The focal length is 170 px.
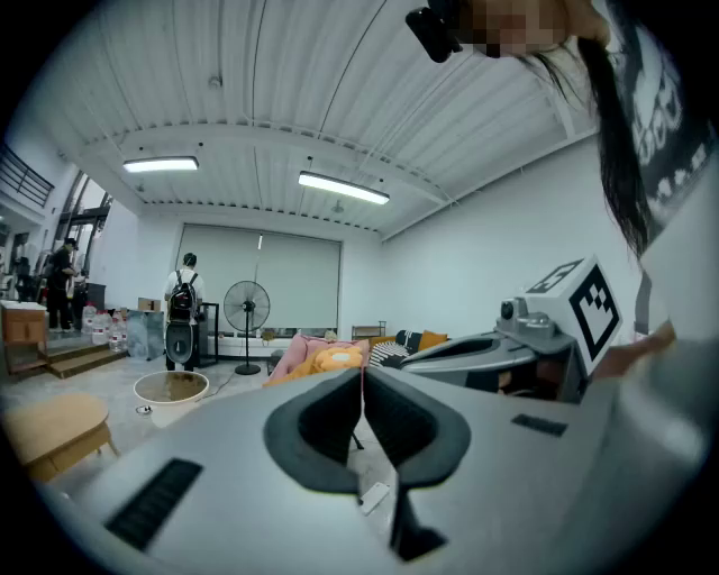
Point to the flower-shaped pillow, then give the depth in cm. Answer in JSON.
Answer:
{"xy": [335, 358], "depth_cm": 97.2}

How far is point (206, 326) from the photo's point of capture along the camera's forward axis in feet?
7.288

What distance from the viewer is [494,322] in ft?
5.464

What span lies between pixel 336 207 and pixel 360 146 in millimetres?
947

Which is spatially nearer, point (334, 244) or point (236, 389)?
point (236, 389)

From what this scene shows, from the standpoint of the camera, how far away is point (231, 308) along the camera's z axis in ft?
7.392

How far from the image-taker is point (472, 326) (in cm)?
193.9

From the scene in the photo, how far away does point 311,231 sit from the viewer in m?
3.437

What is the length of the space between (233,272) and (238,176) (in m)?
1.823

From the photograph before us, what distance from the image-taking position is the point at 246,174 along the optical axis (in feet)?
6.376

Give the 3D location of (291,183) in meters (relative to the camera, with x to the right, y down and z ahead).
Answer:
(-1.031, -1.563, 2.281)

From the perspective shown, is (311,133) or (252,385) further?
(252,385)

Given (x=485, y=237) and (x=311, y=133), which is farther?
(x=485, y=237)

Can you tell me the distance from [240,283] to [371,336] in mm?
2794

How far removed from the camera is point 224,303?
2180 millimetres

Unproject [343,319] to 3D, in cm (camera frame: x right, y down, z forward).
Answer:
(-32.1, 75.5, 354.1)

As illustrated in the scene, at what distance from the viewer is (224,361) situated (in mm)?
2461

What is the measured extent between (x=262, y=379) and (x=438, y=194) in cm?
381.1
